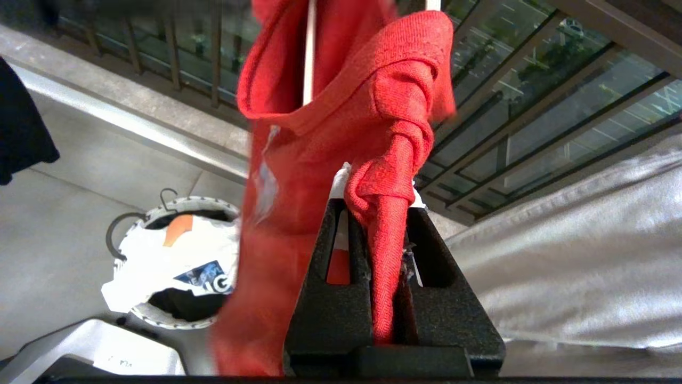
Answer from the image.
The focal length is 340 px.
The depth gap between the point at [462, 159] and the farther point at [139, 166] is 22 centimeters.
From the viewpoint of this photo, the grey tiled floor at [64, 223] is 122 centimeters away.
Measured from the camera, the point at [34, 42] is 114 centimeters away.
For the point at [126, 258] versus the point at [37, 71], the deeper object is the point at [37, 71].
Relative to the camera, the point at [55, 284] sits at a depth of 115 centimeters.
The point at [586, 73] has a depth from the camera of 71 centimeters.
